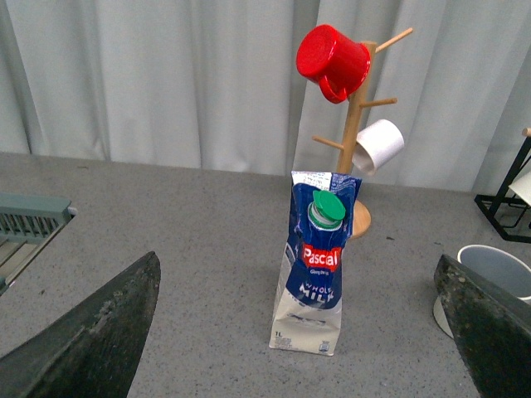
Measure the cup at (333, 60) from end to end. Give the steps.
Physical size ≈ 9.1 cm
Edges: (307, 35), (359, 85)
Size in pixels = √((359 − 307)² + (85 − 35)²) = 72 px
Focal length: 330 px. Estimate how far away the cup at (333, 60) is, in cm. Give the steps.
Depth = focal length × physical size / size in pixels = 330 × 9.1 / 72 = 41.7 cm
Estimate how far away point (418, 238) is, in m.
0.57
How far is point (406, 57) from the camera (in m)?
0.56
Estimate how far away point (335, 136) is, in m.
0.65
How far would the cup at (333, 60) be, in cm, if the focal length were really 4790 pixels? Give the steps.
Depth = focal length × physical size / size in pixels = 4790 × 9.1 / 72 = 605.4 cm
